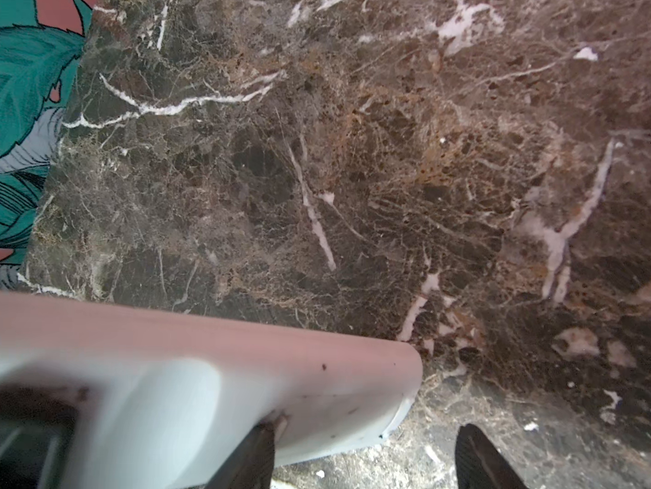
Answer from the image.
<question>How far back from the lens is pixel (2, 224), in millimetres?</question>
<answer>Approximately 403 mm.</answer>
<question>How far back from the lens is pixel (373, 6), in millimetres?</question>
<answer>Approximately 196 mm.</answer>
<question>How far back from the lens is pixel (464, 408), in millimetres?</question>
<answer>Approximately 136 mm.</answer>
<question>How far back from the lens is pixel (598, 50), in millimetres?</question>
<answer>Approximately 130 mm.</answer>
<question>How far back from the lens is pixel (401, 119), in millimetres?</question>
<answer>Approximately 175 mm.</answer>
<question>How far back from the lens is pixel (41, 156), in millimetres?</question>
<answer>Approximately 416 mm.</answer>
